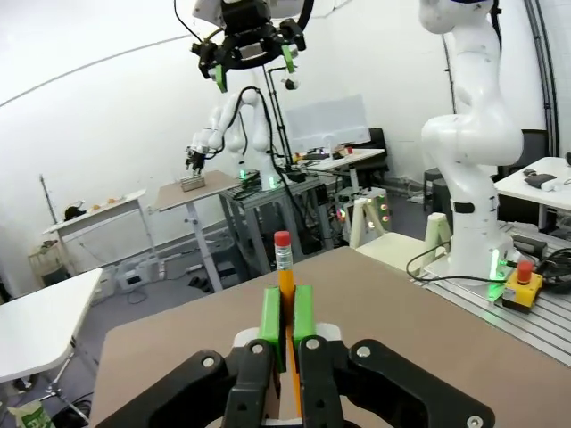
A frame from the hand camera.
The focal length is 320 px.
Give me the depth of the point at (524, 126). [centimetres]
205.3
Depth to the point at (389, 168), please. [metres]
4.092
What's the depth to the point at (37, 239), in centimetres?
327.9
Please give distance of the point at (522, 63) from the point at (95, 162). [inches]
177.6
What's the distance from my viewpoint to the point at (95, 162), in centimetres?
344.1
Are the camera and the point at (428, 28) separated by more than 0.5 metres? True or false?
true
